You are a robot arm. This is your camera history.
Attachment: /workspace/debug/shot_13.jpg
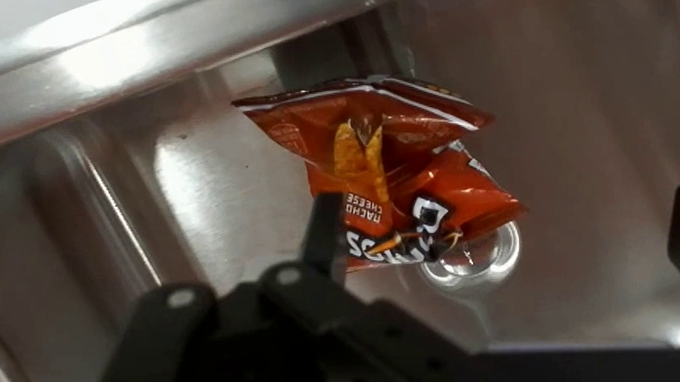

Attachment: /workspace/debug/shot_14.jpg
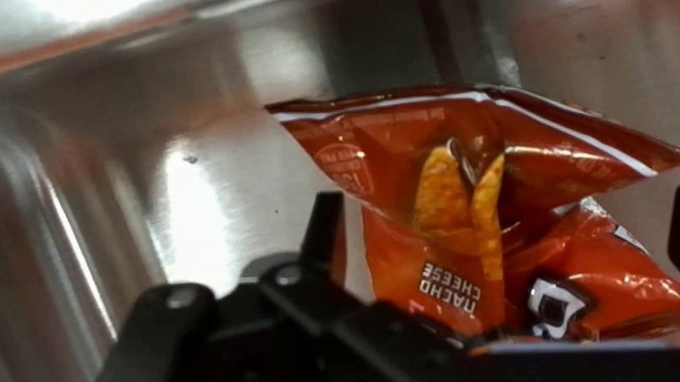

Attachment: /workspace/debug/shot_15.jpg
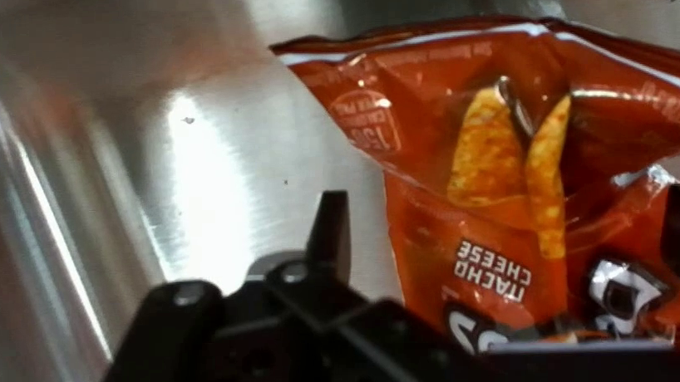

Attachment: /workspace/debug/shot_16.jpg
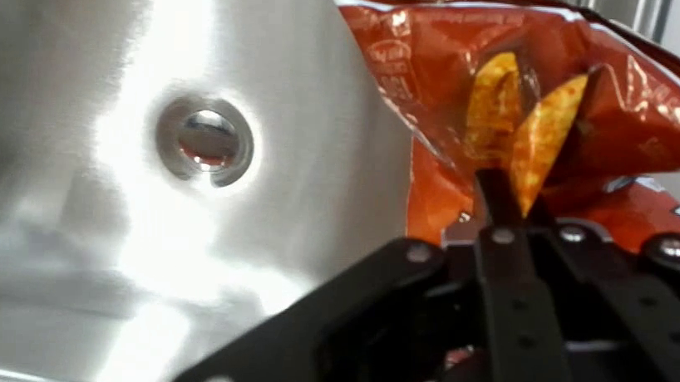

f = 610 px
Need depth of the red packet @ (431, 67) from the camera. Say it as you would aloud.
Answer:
One hundred fifty-six millimetres.
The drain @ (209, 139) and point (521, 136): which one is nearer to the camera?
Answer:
Point (521, 136).
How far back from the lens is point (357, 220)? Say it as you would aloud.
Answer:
Three hundred forty-three millimetres.
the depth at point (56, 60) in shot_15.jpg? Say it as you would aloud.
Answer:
Two hundred three millimetres.
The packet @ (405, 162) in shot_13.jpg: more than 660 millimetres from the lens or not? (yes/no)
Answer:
No.
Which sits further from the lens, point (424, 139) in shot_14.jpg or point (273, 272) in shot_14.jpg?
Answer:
Point (424, 139) in shot_14.jpg.
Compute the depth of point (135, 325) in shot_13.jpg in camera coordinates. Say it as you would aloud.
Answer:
One hundred six millimetres.
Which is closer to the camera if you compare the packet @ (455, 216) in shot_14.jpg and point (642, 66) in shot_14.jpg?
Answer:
The packet @ (455, 216) in shot_14.jpg.
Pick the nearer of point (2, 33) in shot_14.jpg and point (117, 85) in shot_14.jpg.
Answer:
Point (2, 33) in shot_14.jpg.
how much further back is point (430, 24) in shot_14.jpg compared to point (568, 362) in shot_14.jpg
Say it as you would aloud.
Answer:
One hundred thirty-three millimetres.
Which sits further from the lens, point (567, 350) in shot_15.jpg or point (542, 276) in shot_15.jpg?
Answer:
Point (542, 276) in shot_15.jpg.
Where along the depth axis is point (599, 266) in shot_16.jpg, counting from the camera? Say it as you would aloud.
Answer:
One hundred thirteen millimetres.
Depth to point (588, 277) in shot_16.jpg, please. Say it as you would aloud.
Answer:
One hundred six millimetres.
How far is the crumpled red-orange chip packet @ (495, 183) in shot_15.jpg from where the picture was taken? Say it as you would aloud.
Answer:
One hundred fifty-five millimetres.
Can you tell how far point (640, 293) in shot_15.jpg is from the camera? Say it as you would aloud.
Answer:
One hundred seventy-two millimetres.
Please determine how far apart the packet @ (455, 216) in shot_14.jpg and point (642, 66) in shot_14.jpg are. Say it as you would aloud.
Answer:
One hundred two millimetres.
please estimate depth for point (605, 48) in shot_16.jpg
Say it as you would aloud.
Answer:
One hundred thirty-nine millimetres.
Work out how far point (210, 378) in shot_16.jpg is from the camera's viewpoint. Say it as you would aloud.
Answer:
Ninety-three millimetres.
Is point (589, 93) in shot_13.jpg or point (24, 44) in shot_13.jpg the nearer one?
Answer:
Point (24, 44) in shot_13.jpg.
